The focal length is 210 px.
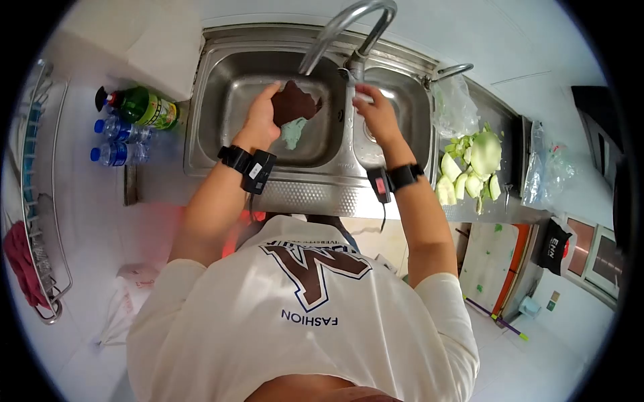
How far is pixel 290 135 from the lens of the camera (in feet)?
1.187

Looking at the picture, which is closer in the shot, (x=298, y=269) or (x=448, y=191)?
(x=298, y=269)

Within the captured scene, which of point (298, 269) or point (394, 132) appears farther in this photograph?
point (394, 132)

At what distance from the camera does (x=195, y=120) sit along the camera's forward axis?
1.479 feet

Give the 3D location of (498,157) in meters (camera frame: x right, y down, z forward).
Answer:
(0.708, -0.200, 0.545)

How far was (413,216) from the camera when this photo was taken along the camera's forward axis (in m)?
0.325

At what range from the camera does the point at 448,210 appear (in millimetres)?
607

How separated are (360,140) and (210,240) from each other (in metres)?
0.578

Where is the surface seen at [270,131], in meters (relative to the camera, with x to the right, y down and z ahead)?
(-0.080, -0.136, 0.338)

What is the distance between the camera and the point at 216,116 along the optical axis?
0.556 m

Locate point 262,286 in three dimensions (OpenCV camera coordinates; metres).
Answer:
(-0.063, 0.093, 0.225)

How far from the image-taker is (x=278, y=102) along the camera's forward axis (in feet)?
1.065

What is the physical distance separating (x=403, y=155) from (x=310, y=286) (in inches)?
10.14

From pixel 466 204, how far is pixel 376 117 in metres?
0.536

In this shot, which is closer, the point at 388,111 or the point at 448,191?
the point at 388,111

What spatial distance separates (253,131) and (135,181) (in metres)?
0.448

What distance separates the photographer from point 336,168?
67.6 centimetres

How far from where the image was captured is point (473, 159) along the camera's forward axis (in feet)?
1.811

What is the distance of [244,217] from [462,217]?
0.927 m

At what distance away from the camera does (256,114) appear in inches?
12.45

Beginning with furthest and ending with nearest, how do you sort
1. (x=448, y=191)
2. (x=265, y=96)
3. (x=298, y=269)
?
(x=448, y=191) > (x=265, y=96) > (x=298, y=269)

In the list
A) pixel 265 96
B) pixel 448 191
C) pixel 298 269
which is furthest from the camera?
pixel 448 191

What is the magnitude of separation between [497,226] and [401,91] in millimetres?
1132
